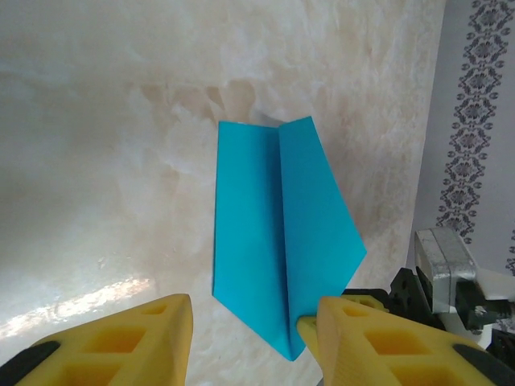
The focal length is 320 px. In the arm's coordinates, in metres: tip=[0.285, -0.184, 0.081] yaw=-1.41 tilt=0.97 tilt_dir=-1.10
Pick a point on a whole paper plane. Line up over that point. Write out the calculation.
Whole paper plane: at (281, 241)
Where the gripper would land: (122, 257)
Error right in the image ≈ 0.121 m
Error up in the image ≈ -0.027 m, ignoring height (the point only appears above the landing spot because of the viewpoint)
Image right, in the arm's axes = (cos(yaw), sin(yaw)) = (cos(-1.41), sin(-1.41)) = (0.160, -0.987)
Image up, in the arm's axes = (-sin(yaw), cos(yaw)) = (0.987, 0.160)
Move = error right * image right + error up * image up = 0.121 * (0.160, -0.987) + (-0.027) * (0.987, 0.160) = (-0.007, -0.124) m
Goal = tip + move = (0.285, -0.184) + (-0.007, -0.124) = (0.278, -0.308) m
Distance to move = sqrt((-0.007)^2 + (-0.124)^2) = 0.124 m
Lined up before moving (within 0.02 m)? 0.124 >= 0.02, so no
